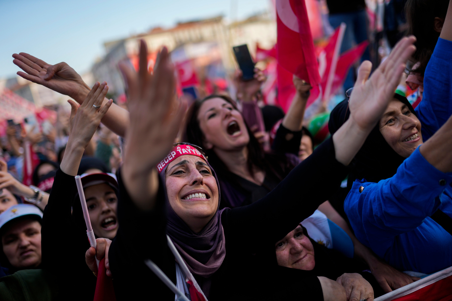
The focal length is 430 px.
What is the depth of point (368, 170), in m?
1.13
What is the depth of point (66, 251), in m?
1.13
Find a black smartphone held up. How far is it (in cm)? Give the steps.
Position in the image: (244, 61)
Opposite edges: (239, 45), (250, 80)
Size in pixels = √((250 − 239)² + (80 − 45)²) = 37 px
True size ≈ 16.1 cm
Depth = focal length × true size / size in pixels = 430 × 16.1 / 37 = 187.1 cm
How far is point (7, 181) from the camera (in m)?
1.32
